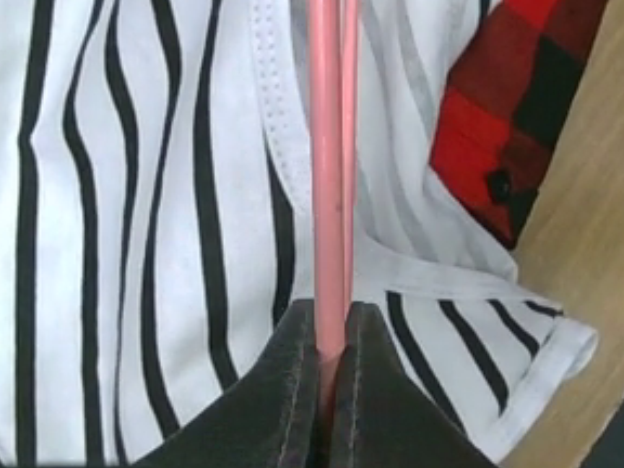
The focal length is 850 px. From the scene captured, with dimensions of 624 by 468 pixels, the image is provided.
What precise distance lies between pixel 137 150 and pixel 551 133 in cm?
14.8

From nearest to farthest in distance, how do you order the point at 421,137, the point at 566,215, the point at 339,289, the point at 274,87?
the point at 339,289
the point at 274,87
the point at 421,137
the point at 566,215

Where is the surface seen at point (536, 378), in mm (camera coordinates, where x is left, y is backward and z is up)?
(-67, -249, -43)

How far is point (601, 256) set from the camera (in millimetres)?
321

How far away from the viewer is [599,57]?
0.331m

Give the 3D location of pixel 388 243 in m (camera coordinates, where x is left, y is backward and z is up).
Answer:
(-0.022, -0.241, -0.003)

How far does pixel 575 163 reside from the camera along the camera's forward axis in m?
0.324

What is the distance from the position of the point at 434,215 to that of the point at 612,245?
0.343ft

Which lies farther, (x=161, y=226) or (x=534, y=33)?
(x=534, y=33)

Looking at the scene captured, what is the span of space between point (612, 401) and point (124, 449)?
0.599ft

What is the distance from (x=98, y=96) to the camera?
0.257m

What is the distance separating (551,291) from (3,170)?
0.643ft

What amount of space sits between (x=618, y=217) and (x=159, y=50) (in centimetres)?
18.5

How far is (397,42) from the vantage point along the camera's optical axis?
9.57 inches

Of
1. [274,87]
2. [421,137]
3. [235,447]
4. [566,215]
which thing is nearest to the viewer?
[235,447]

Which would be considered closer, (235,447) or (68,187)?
(235,447)

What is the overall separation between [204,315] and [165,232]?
1.02 inches

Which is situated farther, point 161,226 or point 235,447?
point 161,226

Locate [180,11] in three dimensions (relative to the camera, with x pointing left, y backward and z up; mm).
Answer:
(38, -251, 65)

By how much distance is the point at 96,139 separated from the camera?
0.839 ft

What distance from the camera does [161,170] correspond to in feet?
0.808

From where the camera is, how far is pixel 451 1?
0.248 metres

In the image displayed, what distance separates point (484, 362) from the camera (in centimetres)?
24.3
